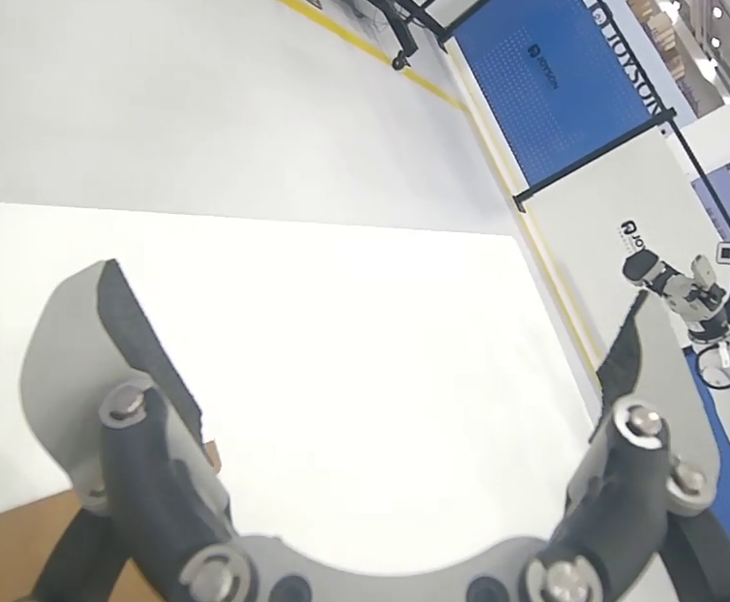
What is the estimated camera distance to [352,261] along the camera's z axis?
503 mm

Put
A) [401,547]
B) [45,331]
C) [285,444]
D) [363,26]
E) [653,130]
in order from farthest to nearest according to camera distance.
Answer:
1. [653,130]
2. [363,26]
3. [401,547]
4. [285,444]
5. [45,331]

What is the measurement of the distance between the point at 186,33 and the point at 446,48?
9.652 ft

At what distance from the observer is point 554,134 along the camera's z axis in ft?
10.714

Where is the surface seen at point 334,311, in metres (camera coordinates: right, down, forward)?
(-0.029, 0.009, 0.447)

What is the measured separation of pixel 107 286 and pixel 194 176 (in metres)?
1.232

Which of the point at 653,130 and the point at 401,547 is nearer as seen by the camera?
the point at 401,547

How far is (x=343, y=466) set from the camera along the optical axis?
0.382 metres

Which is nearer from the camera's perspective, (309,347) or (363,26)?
(309,347)

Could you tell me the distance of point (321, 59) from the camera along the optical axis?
2025 millimetres

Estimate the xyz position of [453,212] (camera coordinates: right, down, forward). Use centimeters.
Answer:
(47.8, -47.8, 246.3)

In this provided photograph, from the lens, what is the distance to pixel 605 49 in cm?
297.6

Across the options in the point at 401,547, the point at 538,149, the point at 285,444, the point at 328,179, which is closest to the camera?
the point at 285,444

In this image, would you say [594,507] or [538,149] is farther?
[538,149]

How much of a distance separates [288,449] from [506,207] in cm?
320.7

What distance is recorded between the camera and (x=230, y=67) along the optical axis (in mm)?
1516

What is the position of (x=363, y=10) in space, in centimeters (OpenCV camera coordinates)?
(-1.4, -174.9, 266.6)

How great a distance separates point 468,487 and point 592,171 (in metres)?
3.222

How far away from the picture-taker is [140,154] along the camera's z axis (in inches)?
44.40

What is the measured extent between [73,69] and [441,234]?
0.989 meters

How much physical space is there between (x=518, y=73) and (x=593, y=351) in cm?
217.7

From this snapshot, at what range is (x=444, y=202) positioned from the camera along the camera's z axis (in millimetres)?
2414

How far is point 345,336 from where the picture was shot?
447mm
